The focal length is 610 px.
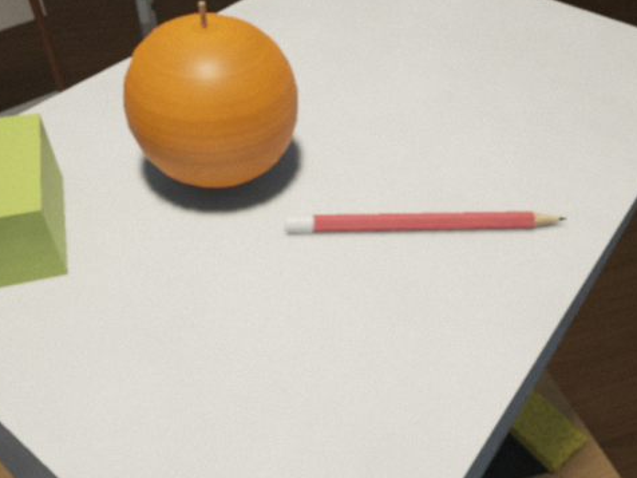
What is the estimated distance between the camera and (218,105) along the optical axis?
0.24 metres

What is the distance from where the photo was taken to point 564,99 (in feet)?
1.18

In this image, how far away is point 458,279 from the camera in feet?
0.86

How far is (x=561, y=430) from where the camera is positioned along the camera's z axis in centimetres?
83.4

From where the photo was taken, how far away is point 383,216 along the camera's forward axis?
27.5cm

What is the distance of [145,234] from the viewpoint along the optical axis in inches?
10.76

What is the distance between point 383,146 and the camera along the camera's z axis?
1.060ft

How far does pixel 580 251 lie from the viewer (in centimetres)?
27.5

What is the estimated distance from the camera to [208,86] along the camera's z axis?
0.24 meters

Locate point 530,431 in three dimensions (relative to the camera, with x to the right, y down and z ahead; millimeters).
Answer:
(293, 266, 831)
